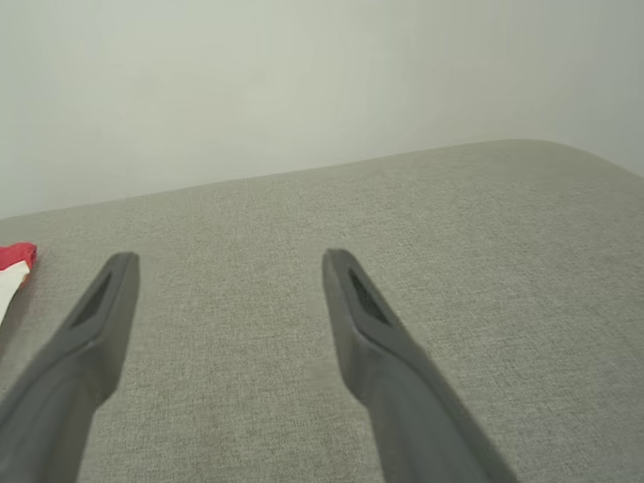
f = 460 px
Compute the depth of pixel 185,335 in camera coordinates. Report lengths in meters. Approx. 0.245 m
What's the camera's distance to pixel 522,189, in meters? Approx. 0.382 m
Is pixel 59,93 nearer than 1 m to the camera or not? Yes
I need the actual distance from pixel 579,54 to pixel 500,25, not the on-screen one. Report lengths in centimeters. Approx. 11.0 cm
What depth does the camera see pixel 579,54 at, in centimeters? Approx. 61.0 cm
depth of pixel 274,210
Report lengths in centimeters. Approx. 37.1 cm
